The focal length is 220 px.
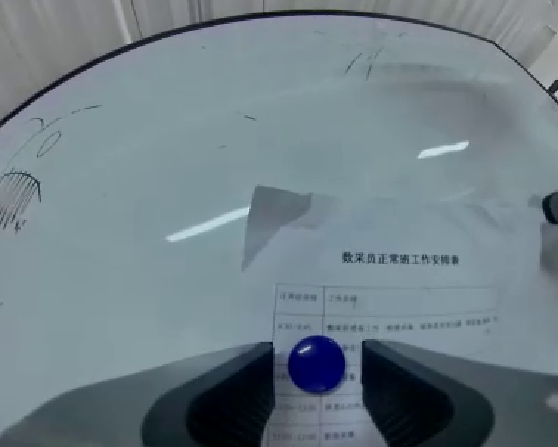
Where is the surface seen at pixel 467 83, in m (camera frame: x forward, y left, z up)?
(0.212, -0.252, 0.197)

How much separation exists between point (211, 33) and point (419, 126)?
0.28 meters

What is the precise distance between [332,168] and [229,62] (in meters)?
0.17

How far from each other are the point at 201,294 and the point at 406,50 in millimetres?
370

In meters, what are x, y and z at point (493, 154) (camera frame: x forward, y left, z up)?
(0.167, -0.224, 0.076)

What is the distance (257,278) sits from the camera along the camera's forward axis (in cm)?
13.1

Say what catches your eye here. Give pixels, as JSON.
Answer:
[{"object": "paper", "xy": [415, 291]}, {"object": "magnet", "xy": [319, 366]}]

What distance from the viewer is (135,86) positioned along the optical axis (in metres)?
0.20

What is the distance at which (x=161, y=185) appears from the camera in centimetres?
15.6

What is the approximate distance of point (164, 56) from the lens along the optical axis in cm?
21.9

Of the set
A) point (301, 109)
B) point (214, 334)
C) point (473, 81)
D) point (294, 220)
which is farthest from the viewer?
point (473, 81)

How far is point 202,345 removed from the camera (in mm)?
117

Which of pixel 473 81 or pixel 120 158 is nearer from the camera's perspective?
pixel 120 158

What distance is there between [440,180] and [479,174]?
0.173 ft

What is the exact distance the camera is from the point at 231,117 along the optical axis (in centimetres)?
17.8

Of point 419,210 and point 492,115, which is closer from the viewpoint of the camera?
point 419,210

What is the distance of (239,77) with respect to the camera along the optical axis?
19.8 cm

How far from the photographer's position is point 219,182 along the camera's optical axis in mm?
155
